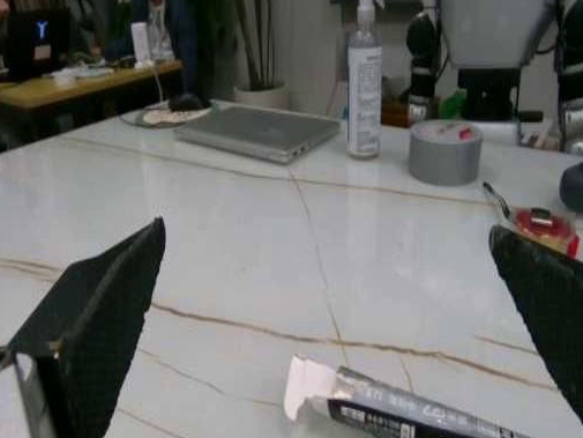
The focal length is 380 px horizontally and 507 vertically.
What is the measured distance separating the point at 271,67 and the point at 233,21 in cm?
51.4

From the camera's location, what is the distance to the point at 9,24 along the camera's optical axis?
1.658 meters

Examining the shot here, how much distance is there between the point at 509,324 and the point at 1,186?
75.3 centimetres

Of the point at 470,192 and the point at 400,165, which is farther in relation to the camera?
the point at 400,165

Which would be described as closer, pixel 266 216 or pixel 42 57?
pixel 266 216

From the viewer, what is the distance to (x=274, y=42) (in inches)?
104.34

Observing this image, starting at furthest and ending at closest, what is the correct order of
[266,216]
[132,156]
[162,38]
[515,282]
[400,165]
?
[162,38]
[132,156]
[400,165]
[266,216]
[515,282]

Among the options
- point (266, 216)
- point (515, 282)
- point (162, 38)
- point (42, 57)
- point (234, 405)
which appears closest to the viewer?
point (515, 282)

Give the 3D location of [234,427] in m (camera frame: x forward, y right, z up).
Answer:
(0.242, -0.037, -0.102)

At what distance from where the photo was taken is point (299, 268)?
1.238 ft

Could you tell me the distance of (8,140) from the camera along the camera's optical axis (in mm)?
1998

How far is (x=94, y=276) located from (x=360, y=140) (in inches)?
21.59

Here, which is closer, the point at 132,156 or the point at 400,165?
the point at 400,165

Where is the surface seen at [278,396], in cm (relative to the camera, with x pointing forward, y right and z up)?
(25.9, -0.9, -9.3)

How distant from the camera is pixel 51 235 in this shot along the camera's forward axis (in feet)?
1.548

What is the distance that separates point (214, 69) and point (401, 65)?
158.6 centimetres

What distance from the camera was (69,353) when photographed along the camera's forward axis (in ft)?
0.227

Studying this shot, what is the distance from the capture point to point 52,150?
0.769m

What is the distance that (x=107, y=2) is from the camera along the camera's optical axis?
9.933 ft

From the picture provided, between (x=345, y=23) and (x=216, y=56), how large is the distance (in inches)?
47.28

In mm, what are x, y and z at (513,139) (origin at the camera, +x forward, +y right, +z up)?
(692, 410, 110)

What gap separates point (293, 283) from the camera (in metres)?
0.359

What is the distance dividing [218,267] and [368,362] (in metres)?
0.178
